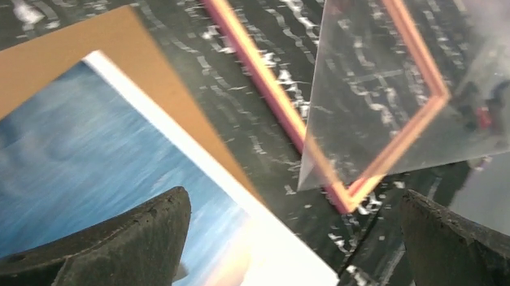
The distance separating the plain brown backing board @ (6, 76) from the fingertips is 0.310 metres.
